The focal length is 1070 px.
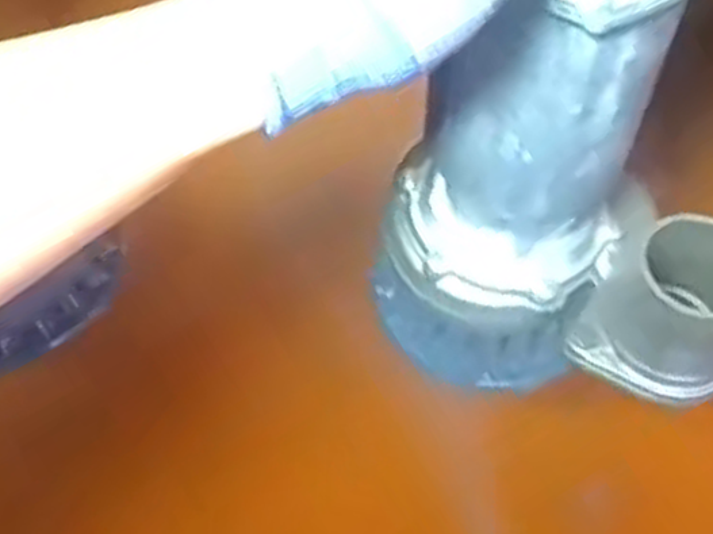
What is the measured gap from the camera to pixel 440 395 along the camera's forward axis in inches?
51.36

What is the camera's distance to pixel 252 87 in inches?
16.08

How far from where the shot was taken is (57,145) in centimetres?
39.2

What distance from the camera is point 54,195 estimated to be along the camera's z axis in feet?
1.275

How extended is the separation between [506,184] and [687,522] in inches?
31.01

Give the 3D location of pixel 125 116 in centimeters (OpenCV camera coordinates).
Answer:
(-8.3, -5.5, 40.0)

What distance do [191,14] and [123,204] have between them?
0.255 ft

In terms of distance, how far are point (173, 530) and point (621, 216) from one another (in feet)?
2.670

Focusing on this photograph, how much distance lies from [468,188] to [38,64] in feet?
0.863

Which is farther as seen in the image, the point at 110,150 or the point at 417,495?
the point at 417,495

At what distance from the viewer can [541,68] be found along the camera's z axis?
51.1 cm

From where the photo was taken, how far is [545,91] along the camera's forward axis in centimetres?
51.8

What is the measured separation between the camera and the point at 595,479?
126.4 cm

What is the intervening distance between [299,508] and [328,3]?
3.154 ft

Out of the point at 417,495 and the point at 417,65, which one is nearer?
the point at 417,65

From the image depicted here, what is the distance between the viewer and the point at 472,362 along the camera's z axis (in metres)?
0.716

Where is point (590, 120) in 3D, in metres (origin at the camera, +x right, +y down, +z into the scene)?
(0.119, -0.074, 0.536)

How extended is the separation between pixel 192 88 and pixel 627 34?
0.676 ft

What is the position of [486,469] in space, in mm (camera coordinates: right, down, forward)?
(158, 244, 1288)

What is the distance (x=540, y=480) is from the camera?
4.185 ft
